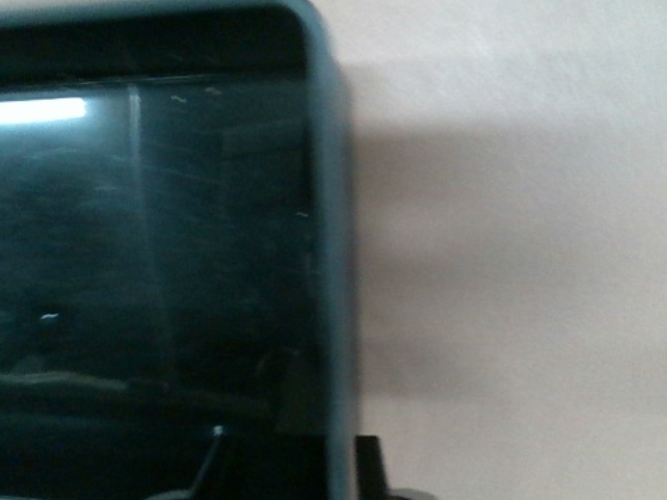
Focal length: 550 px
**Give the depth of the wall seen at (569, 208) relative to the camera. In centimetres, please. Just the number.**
21.3

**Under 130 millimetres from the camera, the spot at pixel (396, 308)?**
no

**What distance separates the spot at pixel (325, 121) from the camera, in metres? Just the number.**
0.142

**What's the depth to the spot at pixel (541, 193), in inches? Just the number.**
8.4

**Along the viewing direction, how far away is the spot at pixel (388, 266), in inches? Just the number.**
9.2

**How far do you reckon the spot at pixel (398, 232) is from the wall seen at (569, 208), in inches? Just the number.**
2.7

